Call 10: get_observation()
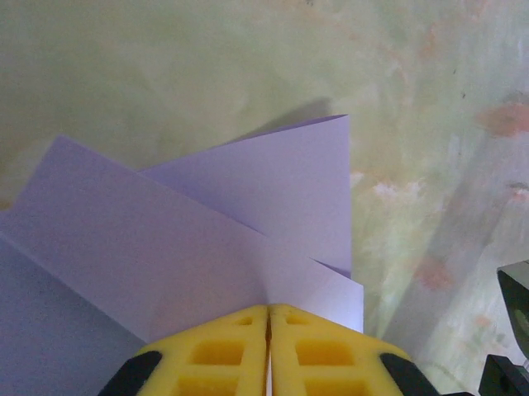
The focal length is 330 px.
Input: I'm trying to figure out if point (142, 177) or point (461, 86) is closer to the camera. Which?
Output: Point (142, 177)
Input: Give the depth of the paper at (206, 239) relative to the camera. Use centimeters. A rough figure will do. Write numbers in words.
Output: Seven centimetres
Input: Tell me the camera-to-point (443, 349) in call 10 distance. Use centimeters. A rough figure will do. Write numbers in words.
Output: Twenty-one centimetres
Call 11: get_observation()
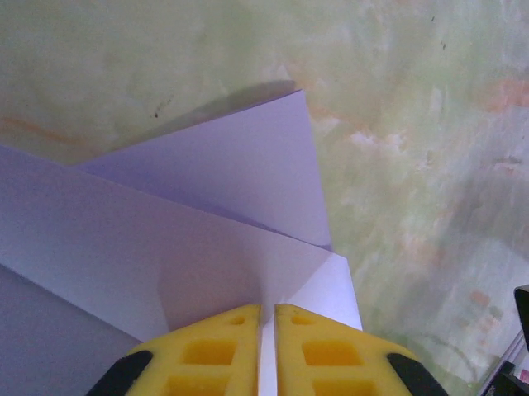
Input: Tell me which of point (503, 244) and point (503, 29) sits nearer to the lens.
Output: Point (503, 29)
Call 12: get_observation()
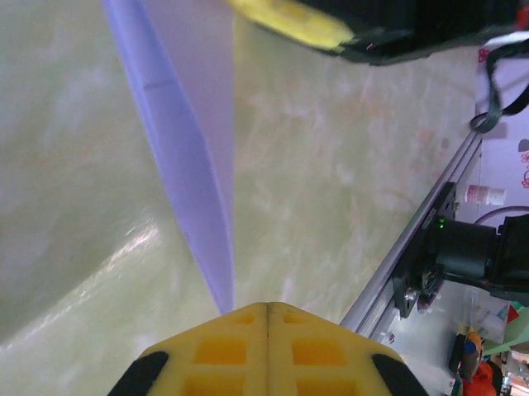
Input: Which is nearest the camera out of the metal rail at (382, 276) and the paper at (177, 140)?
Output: The paper
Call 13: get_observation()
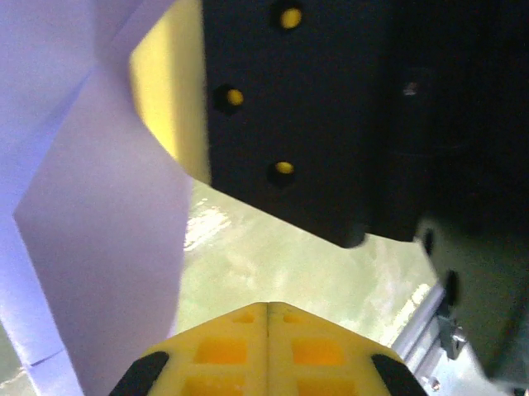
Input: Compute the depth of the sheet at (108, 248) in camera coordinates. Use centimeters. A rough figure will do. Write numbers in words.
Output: Nine centimetres
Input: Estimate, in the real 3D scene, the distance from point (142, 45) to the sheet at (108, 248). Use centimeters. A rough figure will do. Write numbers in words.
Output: Six centimetres
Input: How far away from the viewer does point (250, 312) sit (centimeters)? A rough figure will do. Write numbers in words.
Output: Eight centimetres
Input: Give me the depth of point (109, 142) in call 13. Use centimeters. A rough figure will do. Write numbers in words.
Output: Nine centimetres
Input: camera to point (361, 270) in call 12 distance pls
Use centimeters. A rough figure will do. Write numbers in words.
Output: Twenty-seven centimetres
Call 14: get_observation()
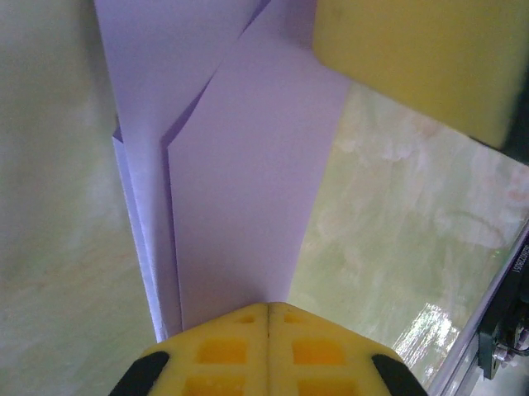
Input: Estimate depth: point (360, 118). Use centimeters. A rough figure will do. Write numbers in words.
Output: Eleven centimetres
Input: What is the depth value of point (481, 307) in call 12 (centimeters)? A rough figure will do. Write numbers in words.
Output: Sixty-seven centimetres
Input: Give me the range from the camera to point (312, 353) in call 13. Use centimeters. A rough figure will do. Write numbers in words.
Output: Seven centimetres
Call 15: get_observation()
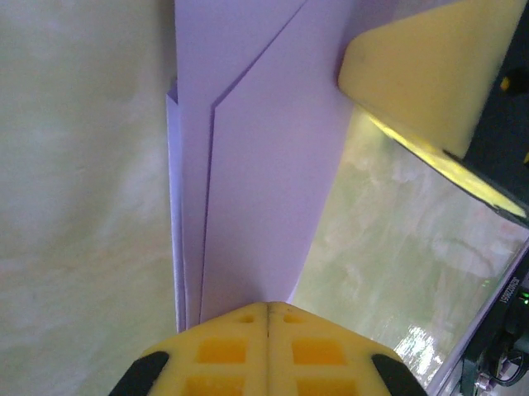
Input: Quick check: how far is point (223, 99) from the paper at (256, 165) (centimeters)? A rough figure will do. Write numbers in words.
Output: Two centimetres
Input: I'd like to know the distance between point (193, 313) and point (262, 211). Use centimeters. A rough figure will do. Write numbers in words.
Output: Three centimetres
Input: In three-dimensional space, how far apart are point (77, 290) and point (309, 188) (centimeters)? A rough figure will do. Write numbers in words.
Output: Six centimetres
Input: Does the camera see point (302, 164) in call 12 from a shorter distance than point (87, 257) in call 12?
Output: No
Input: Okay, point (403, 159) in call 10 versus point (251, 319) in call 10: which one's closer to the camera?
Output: Point (251, 319) in call 10
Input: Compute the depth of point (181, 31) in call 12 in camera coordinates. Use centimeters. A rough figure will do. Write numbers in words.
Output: Twelve centimetres
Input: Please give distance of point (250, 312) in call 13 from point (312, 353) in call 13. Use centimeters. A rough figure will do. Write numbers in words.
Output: Two centimetres
